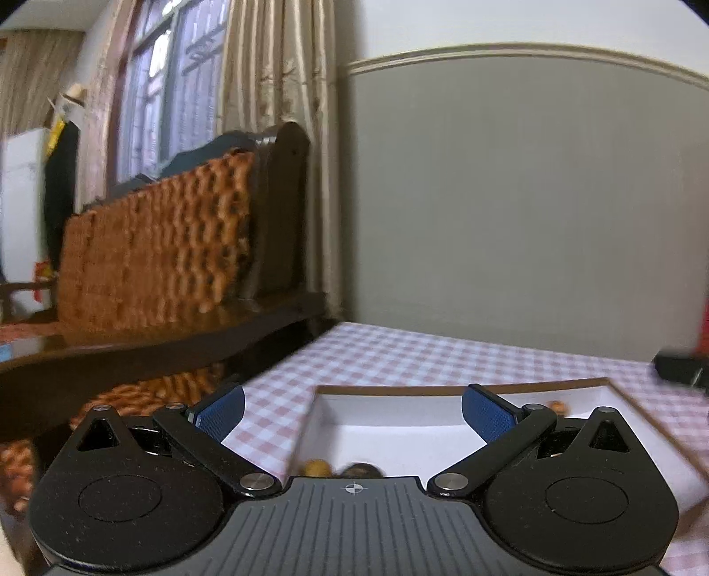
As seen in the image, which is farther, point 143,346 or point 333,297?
point 333,297

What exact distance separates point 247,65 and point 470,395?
823 mm

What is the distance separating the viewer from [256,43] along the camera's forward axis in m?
0.574

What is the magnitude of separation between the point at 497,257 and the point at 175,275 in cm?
62.9

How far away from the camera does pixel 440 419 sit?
309 millimetres

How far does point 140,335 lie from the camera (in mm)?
331

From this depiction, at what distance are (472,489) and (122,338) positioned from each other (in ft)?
1.251

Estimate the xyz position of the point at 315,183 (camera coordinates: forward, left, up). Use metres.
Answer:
(0.622, 0.077, 0.241)

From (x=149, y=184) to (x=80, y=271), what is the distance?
61.4cm

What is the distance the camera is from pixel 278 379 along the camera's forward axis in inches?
16.60

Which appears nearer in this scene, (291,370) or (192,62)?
(291,370)

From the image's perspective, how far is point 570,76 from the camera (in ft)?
1.273

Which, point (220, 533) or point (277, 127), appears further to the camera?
point (277, 127)

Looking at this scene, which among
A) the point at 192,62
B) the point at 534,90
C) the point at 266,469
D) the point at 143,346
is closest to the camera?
the point at 266,469

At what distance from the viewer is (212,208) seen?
579 millimetres

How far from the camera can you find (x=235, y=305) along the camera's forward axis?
1.712 feet

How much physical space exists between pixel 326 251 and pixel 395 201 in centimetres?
16.7

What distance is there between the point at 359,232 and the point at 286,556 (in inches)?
25.67

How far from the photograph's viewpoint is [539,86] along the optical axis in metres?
0.424

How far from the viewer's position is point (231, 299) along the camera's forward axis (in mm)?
547

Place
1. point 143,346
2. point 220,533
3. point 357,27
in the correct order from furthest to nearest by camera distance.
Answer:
point 357,27
point 143,346
point 220,533

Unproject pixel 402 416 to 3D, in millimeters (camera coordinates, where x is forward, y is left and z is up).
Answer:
(312, -47, -110)

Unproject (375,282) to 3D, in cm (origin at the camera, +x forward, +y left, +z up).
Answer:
(67.2, -4.3, 4.7)
